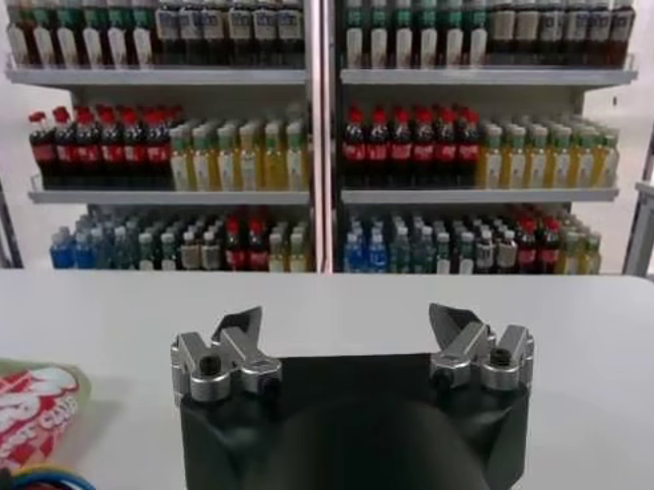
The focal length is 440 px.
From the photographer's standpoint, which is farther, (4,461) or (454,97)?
(454,97)

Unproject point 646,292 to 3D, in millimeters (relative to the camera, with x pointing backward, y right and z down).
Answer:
(-532, 413, 61)

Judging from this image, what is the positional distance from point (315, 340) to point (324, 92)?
90.6 cm

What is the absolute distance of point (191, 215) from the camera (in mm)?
1694

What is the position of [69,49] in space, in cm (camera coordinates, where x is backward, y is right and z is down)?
(-132.9, -75.3, -57.3)

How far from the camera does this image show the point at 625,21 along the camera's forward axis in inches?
47.50

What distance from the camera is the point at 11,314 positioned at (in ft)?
1.695

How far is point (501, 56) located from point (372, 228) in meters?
0.671

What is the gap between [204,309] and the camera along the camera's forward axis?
521mm

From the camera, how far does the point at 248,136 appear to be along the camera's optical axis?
1382 millimetres

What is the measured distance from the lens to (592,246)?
4.464ft

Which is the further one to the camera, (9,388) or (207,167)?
(207,167)

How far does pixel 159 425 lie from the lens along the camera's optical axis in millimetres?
348

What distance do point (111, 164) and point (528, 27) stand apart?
1.336 meters

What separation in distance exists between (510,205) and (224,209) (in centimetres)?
107.5

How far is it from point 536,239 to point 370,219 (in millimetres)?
573

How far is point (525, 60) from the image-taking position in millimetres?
1285

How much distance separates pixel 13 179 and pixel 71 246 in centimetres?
99.5

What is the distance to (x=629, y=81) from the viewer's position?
48.35 inches

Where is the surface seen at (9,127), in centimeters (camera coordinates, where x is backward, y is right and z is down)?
(-208.8, -144.7, -53.9)

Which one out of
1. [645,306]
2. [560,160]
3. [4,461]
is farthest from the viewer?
[560,160]

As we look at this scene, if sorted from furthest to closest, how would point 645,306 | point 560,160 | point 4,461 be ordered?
point 560,160
point 645,306
point 4,461
